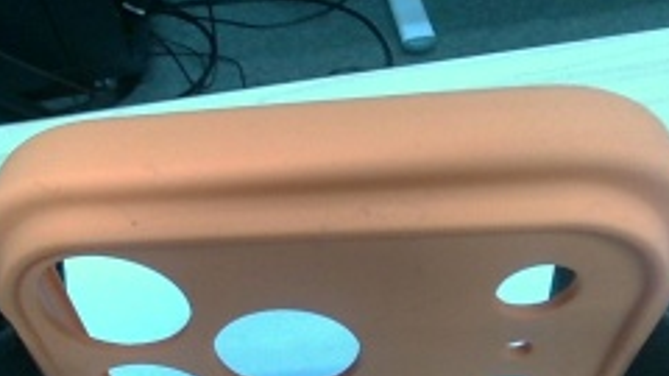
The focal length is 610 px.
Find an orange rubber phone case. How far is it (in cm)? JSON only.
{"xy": [355, 210], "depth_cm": 5.5}
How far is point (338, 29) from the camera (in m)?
1.37
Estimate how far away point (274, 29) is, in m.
1.40
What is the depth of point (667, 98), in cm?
29.2
